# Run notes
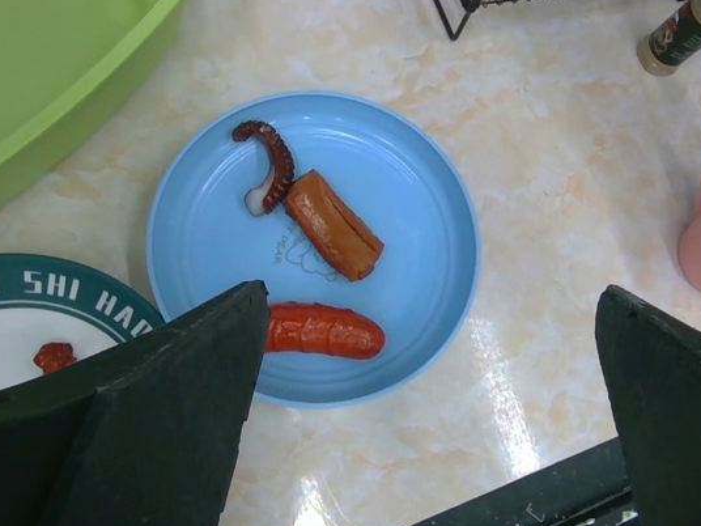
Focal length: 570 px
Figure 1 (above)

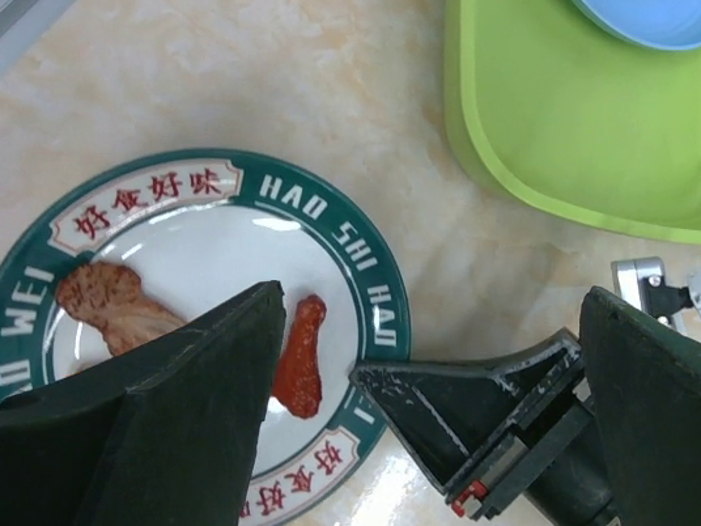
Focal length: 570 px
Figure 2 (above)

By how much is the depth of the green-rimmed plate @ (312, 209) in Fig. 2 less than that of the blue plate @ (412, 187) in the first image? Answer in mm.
87 mm.

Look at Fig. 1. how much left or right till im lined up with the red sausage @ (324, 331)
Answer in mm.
Left by 58 mm.

